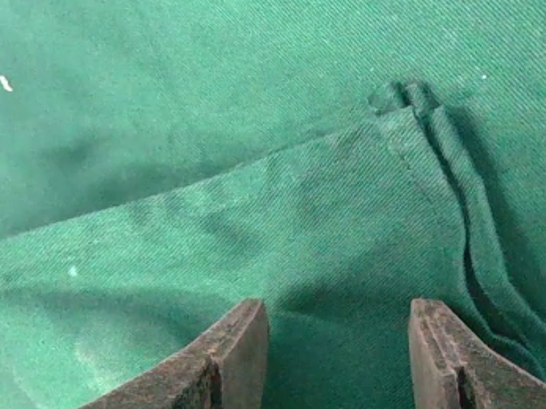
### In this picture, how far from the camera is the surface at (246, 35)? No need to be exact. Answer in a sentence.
It's roughly 160 mm from the lens.

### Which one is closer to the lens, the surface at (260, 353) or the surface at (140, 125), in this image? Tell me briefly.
The surface at (260, 353), by the look of it.

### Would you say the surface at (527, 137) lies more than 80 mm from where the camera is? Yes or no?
yes

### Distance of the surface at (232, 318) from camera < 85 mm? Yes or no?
no

